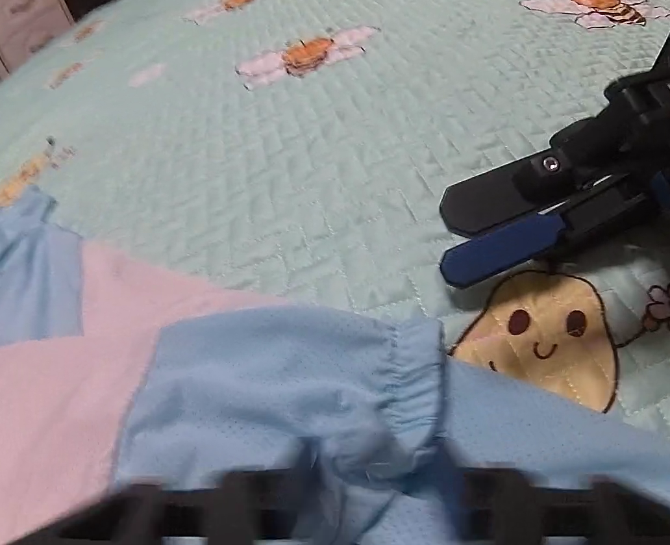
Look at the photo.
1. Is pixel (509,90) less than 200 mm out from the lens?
No.
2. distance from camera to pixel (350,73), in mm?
385 mm.
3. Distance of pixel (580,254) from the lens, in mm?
208 mm.
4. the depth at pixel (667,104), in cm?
12 cm.
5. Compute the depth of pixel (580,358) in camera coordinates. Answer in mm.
174 mm.
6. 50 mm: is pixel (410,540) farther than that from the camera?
Yes.
